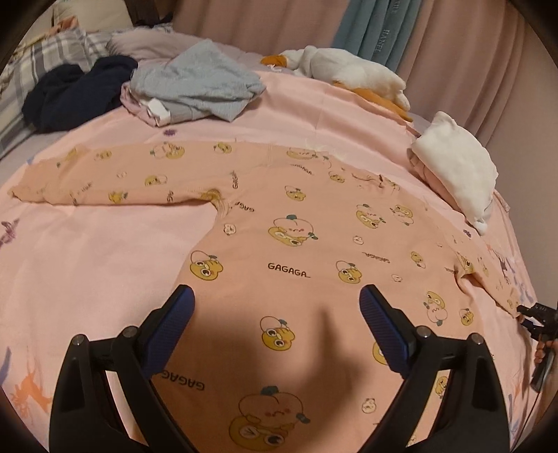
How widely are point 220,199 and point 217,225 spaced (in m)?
0.034

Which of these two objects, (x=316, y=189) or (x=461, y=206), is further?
(x=461, y=206)

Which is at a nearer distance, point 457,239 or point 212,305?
point 212,305

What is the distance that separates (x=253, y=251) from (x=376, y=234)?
0.147 metres

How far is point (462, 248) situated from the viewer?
11.06 inches

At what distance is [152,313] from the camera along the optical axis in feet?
0.254

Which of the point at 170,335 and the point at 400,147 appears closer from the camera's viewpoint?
the point at 170,335

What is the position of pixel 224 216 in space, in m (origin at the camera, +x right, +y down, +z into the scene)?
(-0.048, -0.010, 0.184)

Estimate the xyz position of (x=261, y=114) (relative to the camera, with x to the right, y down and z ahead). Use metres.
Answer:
(-0.039, -0.244, 0.414)

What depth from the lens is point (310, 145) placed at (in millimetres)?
355

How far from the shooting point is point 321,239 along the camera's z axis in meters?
0.199

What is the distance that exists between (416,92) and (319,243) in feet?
4.241

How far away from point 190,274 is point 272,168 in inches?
6.97

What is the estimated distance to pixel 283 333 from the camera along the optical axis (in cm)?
12.8

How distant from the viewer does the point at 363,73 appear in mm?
509

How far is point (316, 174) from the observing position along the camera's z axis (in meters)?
0.284

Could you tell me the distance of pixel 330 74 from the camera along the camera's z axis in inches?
22.68

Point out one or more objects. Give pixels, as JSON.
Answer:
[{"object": "bed", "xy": [87, 251]}]
